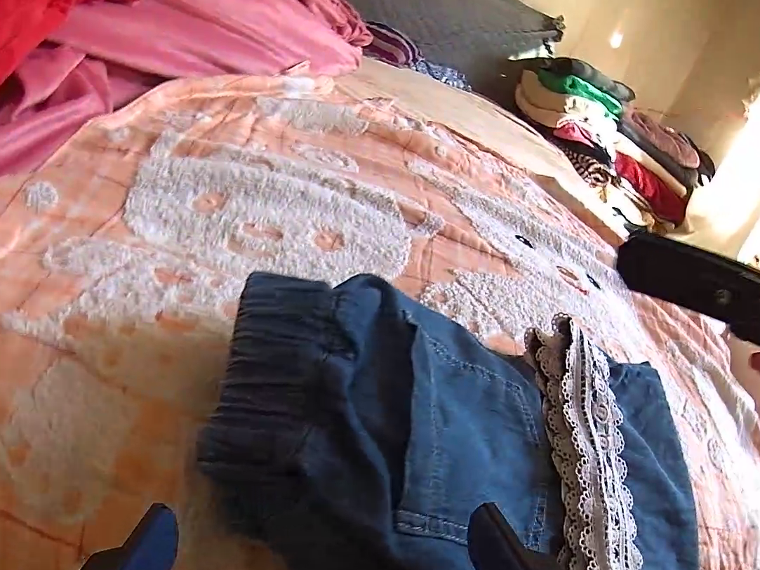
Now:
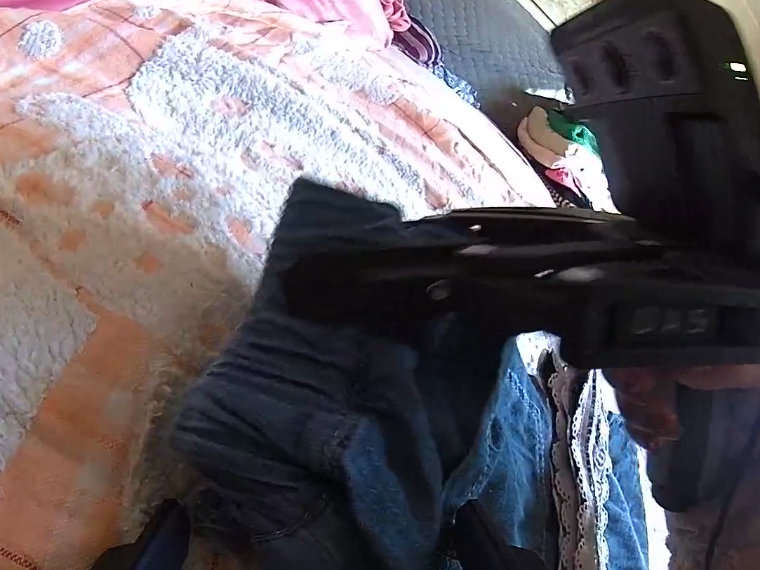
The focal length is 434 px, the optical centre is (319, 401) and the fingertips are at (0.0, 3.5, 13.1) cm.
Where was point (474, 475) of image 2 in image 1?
[424, 455]
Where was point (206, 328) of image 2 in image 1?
[210, 392]
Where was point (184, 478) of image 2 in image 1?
[210, 491]
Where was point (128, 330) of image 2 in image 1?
[161, 407]
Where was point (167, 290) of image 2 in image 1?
[182, 375]
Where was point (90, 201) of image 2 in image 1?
[118, 325]
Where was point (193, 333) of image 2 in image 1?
[203, 398]
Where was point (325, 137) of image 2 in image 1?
[297, 200]
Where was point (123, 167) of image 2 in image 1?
[135, 291]
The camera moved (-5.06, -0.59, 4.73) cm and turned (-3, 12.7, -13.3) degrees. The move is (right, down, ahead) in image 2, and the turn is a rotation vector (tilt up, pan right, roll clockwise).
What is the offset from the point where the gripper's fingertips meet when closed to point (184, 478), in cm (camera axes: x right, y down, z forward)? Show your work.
Match in image 1: (210, 491)
Lens distortion: small
Corrected for the turn = (210, 491) rotated by (3, -12.7, 13.3) degrees = (85, 433)
Shift in x = 85 - 184 = -99 px
Pixels from centre = 85 - 319 = -234 px
Depth = (focal length * move right - pixels from centre * move ahead) / shift = (434 * (-5.06) - (-234) * 4.73) / (-99) = (-2196.04 - (-1106.82)) / (-99) = -1089.22 / (-99) = 11.0 cm
Right of the camera ~ -3.6 cm
Down from the camera ~ 2.1 cm
Offset = (right, down, depth) - fingertips = (-3.6, 2.1, 11.0) - (0.0, 3.5, 13.1) = (-3.6, -1.4, -2.1) cm
Between the fingers? no
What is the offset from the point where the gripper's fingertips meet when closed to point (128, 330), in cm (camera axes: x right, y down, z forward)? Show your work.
Match in image 1: (161, 407)
Lens distortion: large, but it mostly cancels out here
Corrected for the turn = (161, 407) rotated by (3, -12.7, 13.3) degrees = (47, 331)
Shift in x = 47 - 128 = -81 px
Pixels from centre = 47 - 319 = -272 px
Depth = (focal length * move right - pixels from centre * move ahead) / shift = (434 * (-5.06) - (-272) * 4.73) / (-81) = (-2196.04 - (-1286.56)) / (-81) = -909.48 / (-81) = 11.2 cm
Right of the camera ~ -5.3 cm
Down from the camera ~ -2.0 cm
Offset = (right, down, depth) - fingertips = (-5.3, -2.0, 11.2) - (0.0, 3.5, 13.1) = (-5.3, -5.5, -1.9) cm
Between the fingers? no
